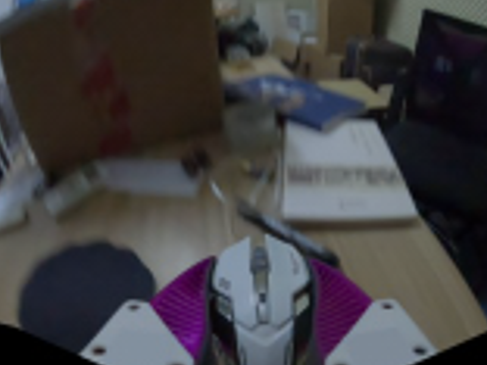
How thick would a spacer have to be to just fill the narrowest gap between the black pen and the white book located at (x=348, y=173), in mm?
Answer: 10
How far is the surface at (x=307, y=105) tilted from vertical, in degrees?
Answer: 85
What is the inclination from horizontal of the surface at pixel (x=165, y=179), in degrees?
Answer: 1
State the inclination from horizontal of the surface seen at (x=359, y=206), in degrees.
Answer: 3
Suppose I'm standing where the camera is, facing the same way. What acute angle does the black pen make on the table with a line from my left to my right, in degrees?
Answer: 43
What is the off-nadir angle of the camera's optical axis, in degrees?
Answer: 51
